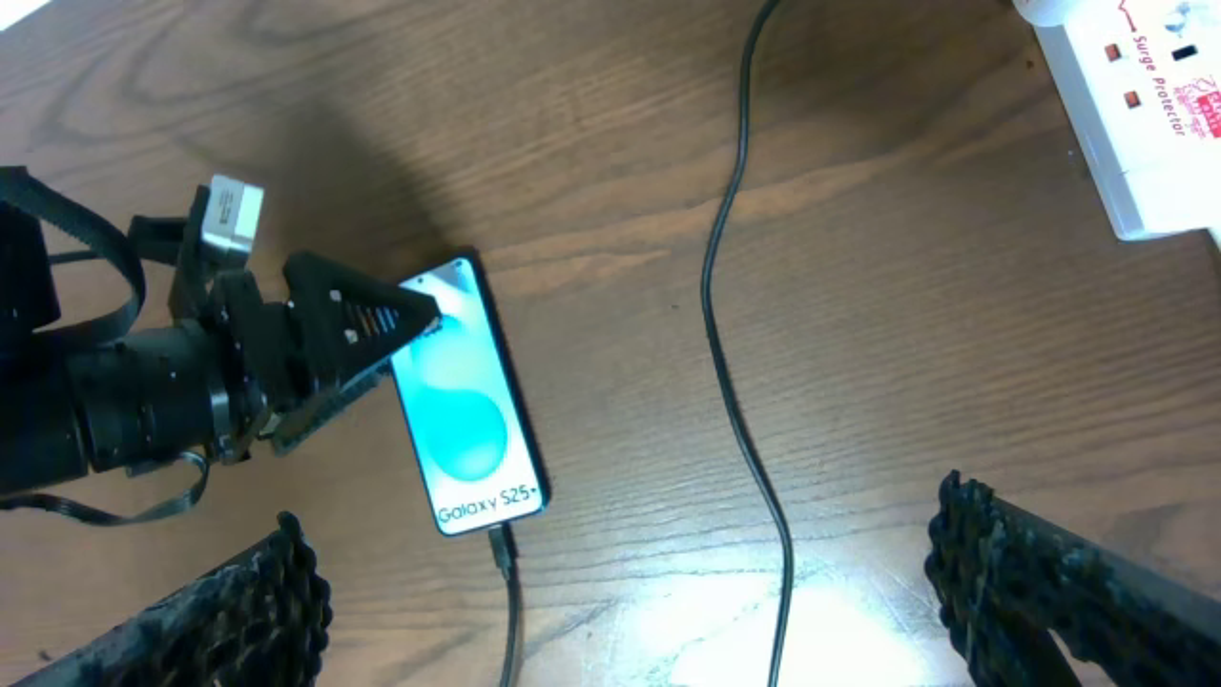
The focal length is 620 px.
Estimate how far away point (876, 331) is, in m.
0.311
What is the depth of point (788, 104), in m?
0.326
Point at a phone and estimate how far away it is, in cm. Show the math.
Location: (468, 428)
Endpoints: (424, 273), (497, 522)
Span in the image = sqrt((497 - 424)**2 + (522 - 273)**2) = 259 px
Physical span ~ 15.4 cm
Distance = focal length * physical span / span in the image = 620 * 15.4 / 259 = 36.9 cm
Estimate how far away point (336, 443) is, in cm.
40.2
